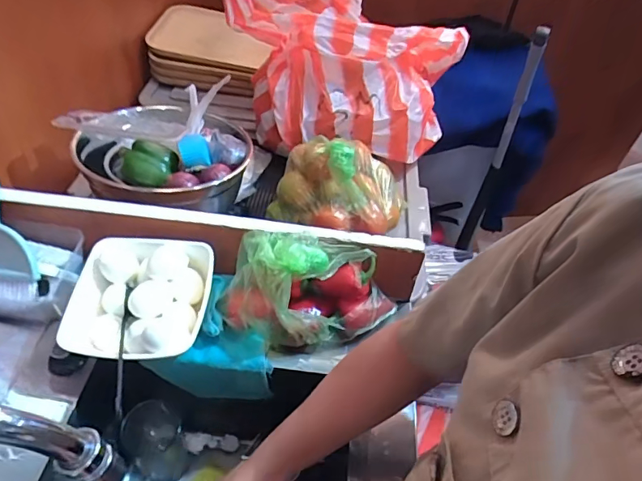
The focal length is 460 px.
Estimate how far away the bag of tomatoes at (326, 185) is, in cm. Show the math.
Edges: (277, 184), (404, 203)
Actual size: about 19.6 cm
Size in the image = sqrt((404 - 277)^2 + (203 - 184)^2) = 128 px
Depth = focal length * actual size / size in the image = 460 * 19.6 / 128 = 70.4 cm
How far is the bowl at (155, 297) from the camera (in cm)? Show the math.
Edges: (69, 299), (209, 298)
Actual size: about 16.2 cm
Size in the image = sqrt((209 - 69)^2 + (299 - 298)^2) = 140 px
Depth = focal length * actual size / size in the image = 460 * 16.2 / 140 = 53.2 cm
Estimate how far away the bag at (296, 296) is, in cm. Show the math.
Edges: (222, 297), (395, 311)
Actual size: about 21.0 cm
Size in the image = sqrt((395 - 222)^2 + (311 - 297)^2) = 174 px
Depth = focal length * actual size / size in the image = 460 * 21.0 / 174 = 55.5 cm
